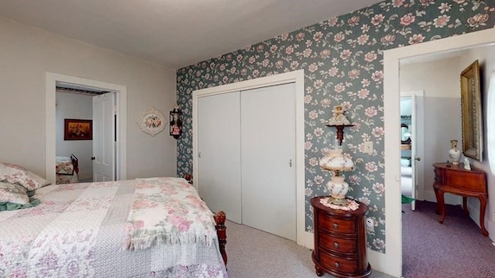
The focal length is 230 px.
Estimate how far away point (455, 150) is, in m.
3.25
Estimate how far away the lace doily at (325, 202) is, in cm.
195.2
